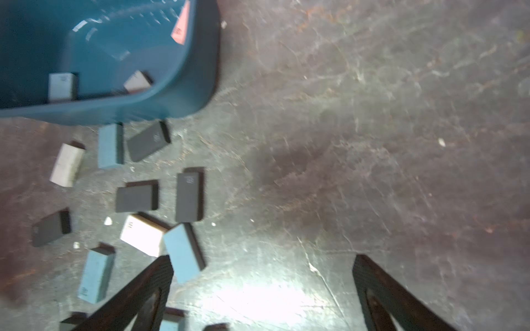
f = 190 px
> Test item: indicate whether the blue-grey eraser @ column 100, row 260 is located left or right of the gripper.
left
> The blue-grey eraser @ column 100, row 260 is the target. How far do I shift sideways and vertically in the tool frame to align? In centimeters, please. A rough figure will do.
17 centimeters left, 8 centimeters down
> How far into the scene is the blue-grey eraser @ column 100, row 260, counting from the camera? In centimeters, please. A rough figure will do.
19 centimeters
